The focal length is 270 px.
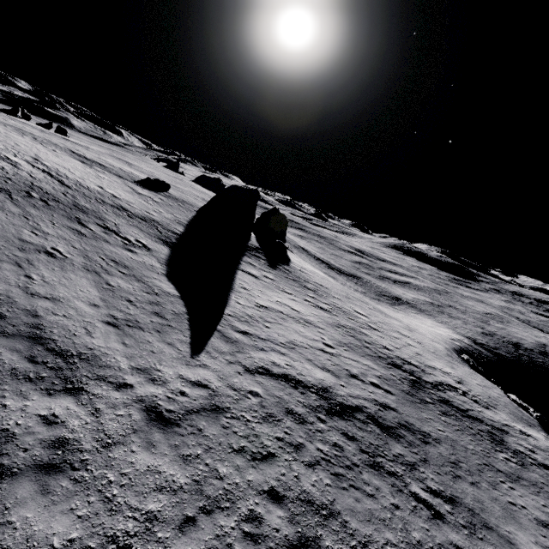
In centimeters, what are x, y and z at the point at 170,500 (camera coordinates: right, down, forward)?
(-232, 503, 611)

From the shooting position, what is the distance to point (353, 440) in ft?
33.4

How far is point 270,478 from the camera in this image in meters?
7.54

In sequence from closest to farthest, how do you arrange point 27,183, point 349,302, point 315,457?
1. point 315,457
2. point 27,183
3. point 349,302

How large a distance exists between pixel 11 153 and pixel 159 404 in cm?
2386

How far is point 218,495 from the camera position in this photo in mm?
6605

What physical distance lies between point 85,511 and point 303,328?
13489 mm

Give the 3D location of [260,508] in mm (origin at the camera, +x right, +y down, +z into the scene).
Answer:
(-347, 5735, 6734)

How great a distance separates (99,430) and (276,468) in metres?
4.83

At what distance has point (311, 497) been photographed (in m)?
7.54

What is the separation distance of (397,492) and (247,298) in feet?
40.7

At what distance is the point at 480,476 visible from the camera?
1150 cm

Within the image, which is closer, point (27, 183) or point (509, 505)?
point (509, 505)

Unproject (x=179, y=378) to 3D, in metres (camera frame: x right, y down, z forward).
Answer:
(-3.29, 3.62, 9.53)

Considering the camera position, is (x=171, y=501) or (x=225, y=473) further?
(x=225, y=473)

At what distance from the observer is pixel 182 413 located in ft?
27.1

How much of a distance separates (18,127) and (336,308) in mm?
43864

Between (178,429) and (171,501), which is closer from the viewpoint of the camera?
(171,501)

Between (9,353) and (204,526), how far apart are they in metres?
6.79

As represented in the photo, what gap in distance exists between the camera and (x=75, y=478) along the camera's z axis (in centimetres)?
576

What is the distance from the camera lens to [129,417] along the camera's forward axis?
24.5ft

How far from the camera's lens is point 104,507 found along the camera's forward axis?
555 cm

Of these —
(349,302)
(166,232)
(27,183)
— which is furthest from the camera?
(349,302)
